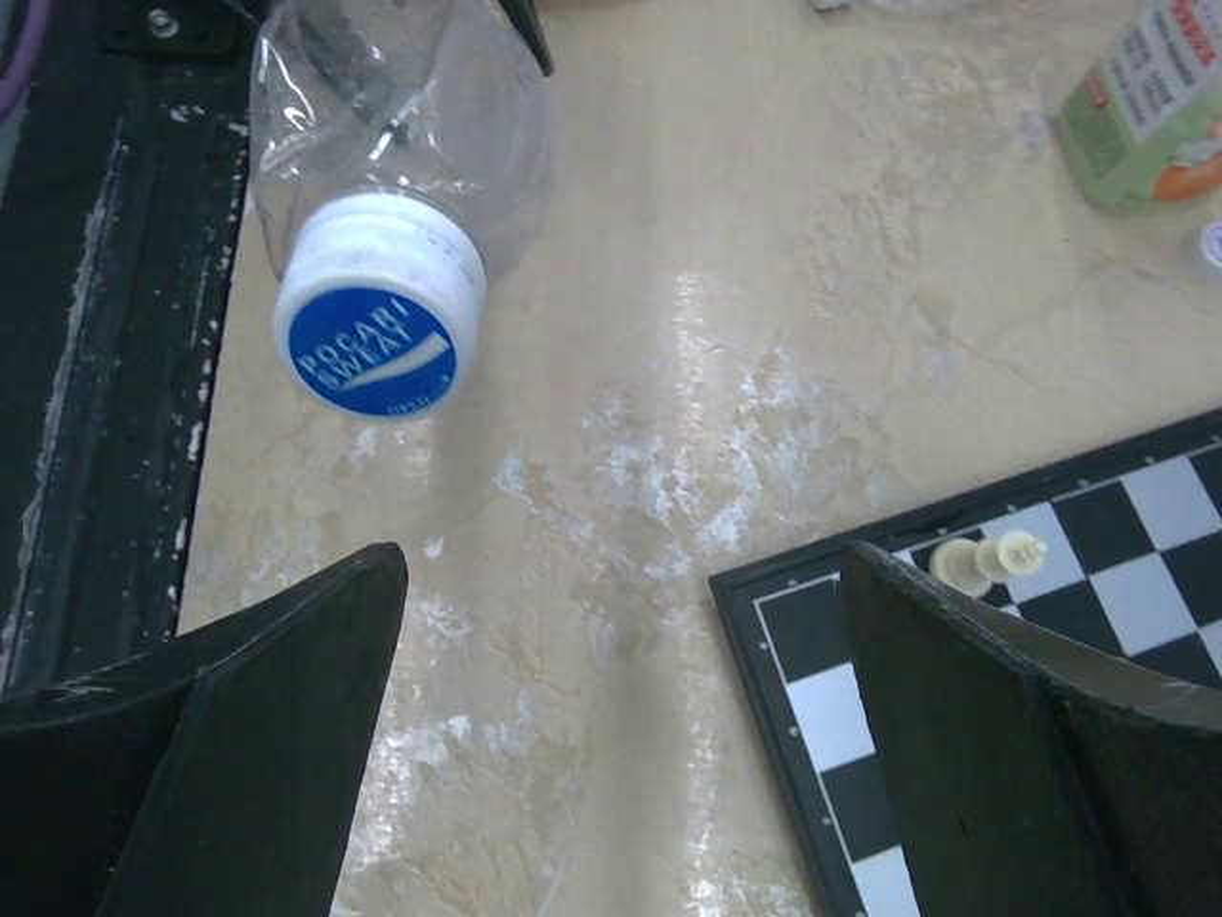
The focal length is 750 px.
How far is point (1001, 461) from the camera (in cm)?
35.8
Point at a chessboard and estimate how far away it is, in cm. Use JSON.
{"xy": [1127, 516], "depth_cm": 33.2}
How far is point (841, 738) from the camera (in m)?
0.302
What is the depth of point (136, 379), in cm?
34.4
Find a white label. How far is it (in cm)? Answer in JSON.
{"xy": [1156, 67], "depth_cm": 34.0}
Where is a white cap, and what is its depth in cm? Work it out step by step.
Location: (375, 323)
Opposite edges: (354, 414), (408, 197)
Size in the image = √((408 − 354)² + (414 − 197)²) = 224 px
Physical size ≈ 3.4 cm
Distance = focal length × physical size ÷ size in the image = 750 × 3.4 ÷ 224 = 11.4 cm
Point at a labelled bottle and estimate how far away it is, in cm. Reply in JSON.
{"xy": [401, 113], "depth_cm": 12.3}
